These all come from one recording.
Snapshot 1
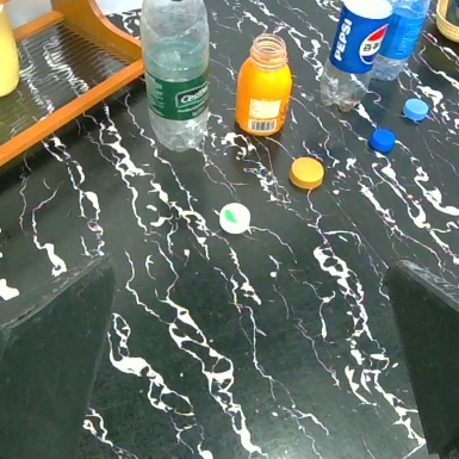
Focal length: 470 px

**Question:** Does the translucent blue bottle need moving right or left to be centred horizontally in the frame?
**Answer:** Left.

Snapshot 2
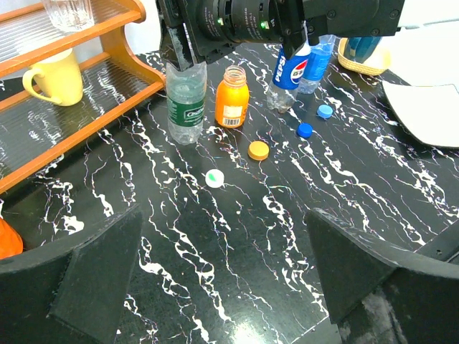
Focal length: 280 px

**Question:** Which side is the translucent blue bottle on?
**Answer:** Right.

